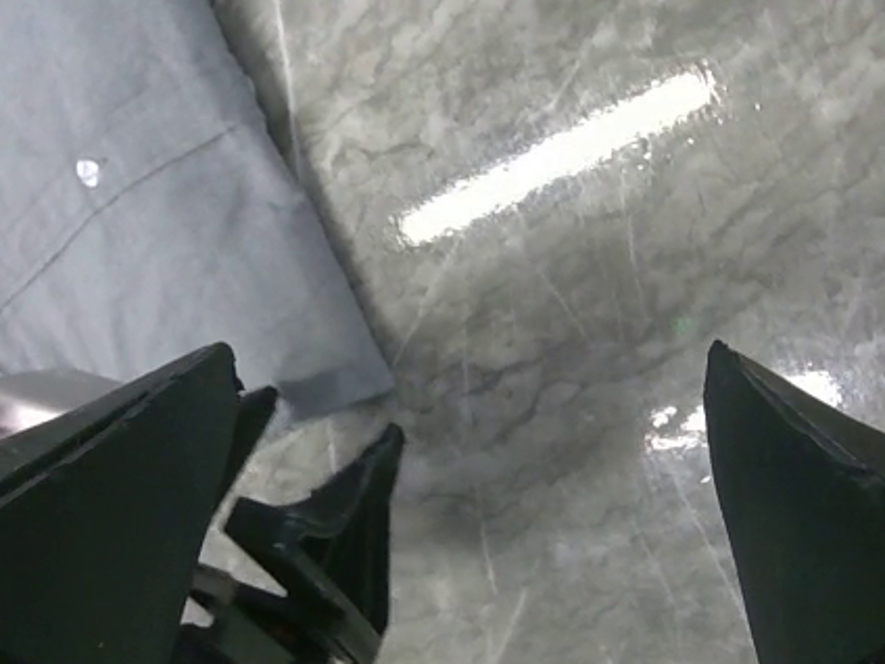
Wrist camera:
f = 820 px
The cloth @ (76, 197) sits 28.3 cm from the gripper's fingertips.
